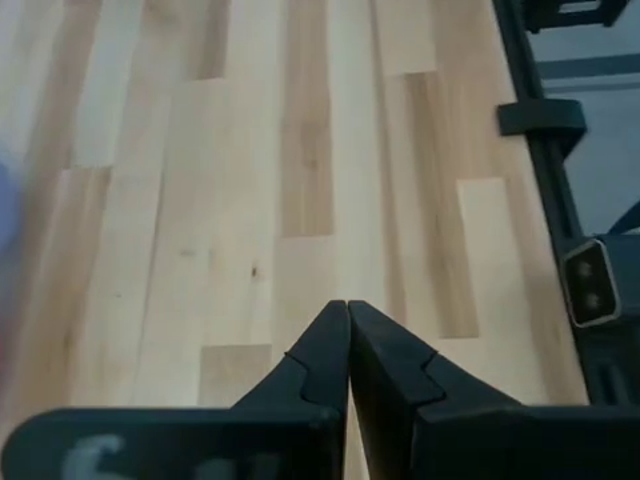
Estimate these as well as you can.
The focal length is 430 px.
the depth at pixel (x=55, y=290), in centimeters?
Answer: 30.7 centimeters
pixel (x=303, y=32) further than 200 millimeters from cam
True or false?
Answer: True
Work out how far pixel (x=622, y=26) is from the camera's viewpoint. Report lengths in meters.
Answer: 1.383 meters
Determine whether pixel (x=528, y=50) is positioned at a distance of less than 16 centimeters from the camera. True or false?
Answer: False
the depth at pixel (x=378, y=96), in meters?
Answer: 0.343 meters
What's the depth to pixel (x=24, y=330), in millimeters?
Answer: 297 millimeters
